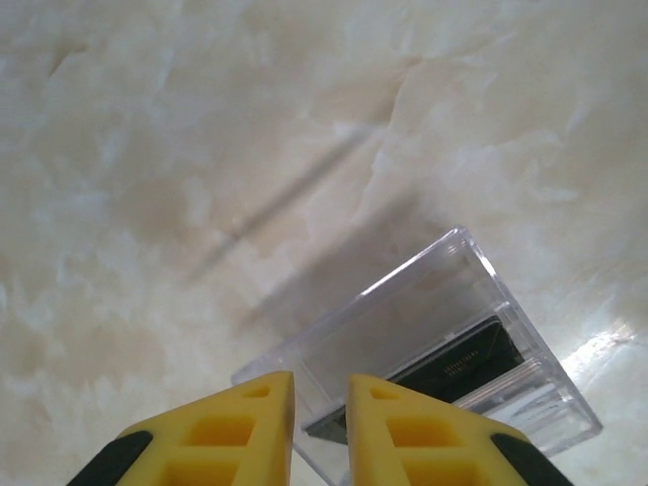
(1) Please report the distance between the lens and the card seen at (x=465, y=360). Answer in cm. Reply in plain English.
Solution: The depth is 15.1 centimeters.
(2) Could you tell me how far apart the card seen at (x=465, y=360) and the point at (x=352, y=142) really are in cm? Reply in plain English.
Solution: Roughly 10.9 centimeters.
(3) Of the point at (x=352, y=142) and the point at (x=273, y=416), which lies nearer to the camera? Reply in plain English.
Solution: Going with the point at (x=273, y=416).
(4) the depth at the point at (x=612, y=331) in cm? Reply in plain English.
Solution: It's 18.4 centimeters away.
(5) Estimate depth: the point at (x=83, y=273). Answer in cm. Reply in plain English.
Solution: Estimated at 22.8 centimeters.
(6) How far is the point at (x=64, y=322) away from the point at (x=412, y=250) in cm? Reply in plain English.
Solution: It's about 20.7 centimeters.
